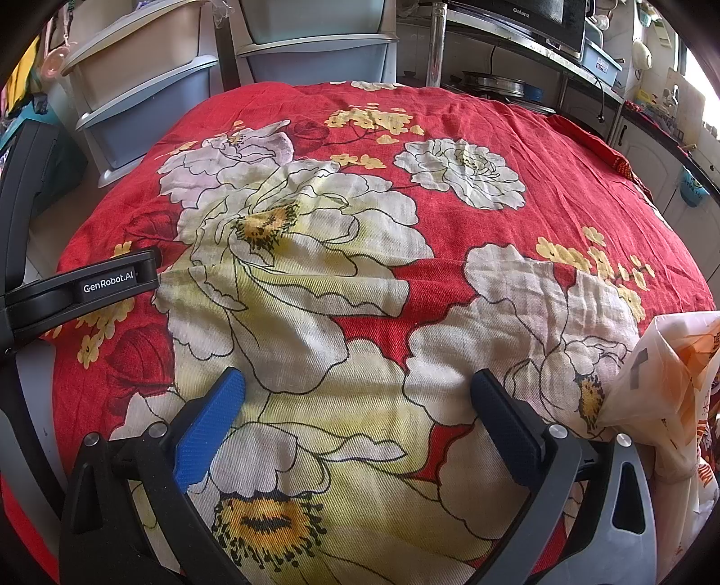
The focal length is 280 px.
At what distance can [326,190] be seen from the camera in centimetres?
16.7

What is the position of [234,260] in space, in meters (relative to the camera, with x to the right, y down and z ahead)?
(-0.062, -0.018, 0.130)

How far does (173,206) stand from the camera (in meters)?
0.16

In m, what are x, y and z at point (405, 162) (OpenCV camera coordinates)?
(0.037, -0.104, 0.195)

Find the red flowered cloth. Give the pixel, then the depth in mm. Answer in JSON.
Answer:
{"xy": [450, 279], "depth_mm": 125}

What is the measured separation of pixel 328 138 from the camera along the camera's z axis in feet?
0.72

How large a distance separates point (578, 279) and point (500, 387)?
0.09 m

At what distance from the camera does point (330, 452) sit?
88 mm

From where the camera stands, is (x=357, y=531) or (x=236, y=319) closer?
(x=357, y=531)

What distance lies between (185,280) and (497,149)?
28.8cm

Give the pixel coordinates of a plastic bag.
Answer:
(670,383)

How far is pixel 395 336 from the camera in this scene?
11.1 cm

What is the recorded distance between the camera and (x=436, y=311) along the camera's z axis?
11.7 centimetres

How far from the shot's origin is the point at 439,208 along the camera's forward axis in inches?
6.27

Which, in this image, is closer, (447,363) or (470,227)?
(447,363)

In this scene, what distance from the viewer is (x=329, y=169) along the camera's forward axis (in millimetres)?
184

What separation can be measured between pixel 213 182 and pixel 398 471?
21.9 centimetres

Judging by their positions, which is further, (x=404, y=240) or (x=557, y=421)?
(x=404, y=240)

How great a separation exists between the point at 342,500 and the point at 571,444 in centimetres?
7.8
